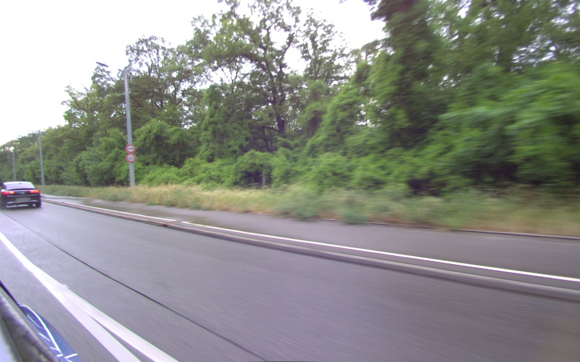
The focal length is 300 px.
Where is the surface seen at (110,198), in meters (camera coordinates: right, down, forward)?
(-12.05, 1.23, 20.70)

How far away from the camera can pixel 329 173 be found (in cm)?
1263

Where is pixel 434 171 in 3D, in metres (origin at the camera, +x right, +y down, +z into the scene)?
(5.35, -0.29, 10.80)

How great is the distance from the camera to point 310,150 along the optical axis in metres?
20.3

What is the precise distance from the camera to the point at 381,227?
770 cm

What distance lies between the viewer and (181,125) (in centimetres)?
3485

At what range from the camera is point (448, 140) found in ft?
34.7

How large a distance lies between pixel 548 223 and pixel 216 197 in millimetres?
11132

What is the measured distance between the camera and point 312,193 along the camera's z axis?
35.8 feet

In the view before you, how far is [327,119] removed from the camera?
19.3 m

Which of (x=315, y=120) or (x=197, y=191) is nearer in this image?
(x=197, y=191)

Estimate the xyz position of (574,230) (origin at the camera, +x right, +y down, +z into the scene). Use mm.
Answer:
(5575, 940, 5824)

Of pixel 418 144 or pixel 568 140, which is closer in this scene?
pixel 568 140

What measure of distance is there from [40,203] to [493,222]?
2206 cm

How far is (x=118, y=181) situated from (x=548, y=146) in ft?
101

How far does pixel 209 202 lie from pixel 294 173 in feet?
16.7

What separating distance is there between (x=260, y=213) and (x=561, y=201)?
8.59 m

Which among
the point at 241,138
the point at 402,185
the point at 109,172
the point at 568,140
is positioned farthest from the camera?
the point at 109,172

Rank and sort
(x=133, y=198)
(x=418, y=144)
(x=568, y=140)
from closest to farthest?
(x=568, y=140) < (x=418, y=144) < (x=133, y=198)

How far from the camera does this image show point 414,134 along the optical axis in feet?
43.3

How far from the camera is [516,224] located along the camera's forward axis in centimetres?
651

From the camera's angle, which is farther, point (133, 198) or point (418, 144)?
point (133, 198)

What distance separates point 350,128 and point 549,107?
34.9ft
